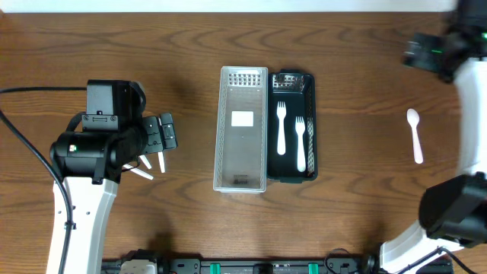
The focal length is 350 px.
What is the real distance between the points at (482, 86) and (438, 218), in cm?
19.0
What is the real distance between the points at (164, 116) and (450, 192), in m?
0.463
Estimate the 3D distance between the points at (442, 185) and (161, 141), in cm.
44.1
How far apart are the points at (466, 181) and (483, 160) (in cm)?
4.0
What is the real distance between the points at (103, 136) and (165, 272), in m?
0.396
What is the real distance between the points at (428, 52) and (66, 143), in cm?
65.6
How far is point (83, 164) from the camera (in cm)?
42.5
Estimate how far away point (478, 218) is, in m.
0.468
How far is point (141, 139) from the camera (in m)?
0.575
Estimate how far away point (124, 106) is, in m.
0.509
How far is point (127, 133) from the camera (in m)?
0.530
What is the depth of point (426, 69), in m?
0.683
